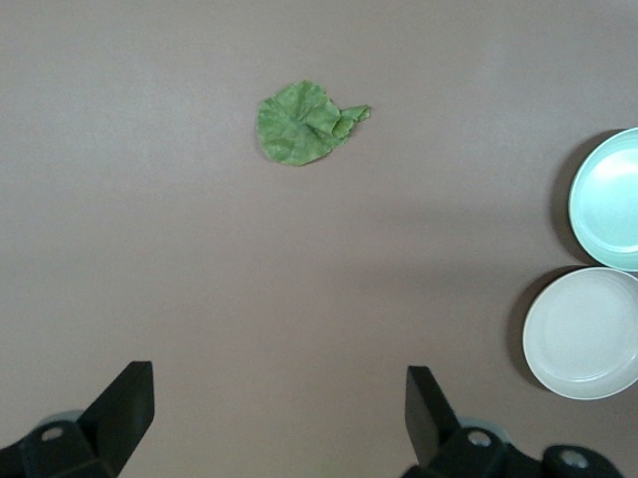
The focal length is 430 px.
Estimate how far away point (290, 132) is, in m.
0.58
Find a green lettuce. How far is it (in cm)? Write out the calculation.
Position in the image: (302, 125)
Edge pixels: (289, 85), (330, 151)
Apparent span = √((330 - 289)² + (151 - 85)²) = 78 px
Physical span ≈ 10.3 cm
Depth = focal length · physical span / apparent span = 430 · 10.3 / 78 = 56.8 cm
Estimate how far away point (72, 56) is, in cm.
57.1
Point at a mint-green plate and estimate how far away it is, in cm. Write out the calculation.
Position in the image: (613, 207)
Edge pixels: (614, 136), (614, 267)
Apparent span = 267 - 136 = 131 px
Physical span ≈ 18.0 cm
Depth = focal length · physical span / apparent span = 430 · 18.0 / 131 = 59.1 cm
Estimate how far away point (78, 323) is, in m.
0.62
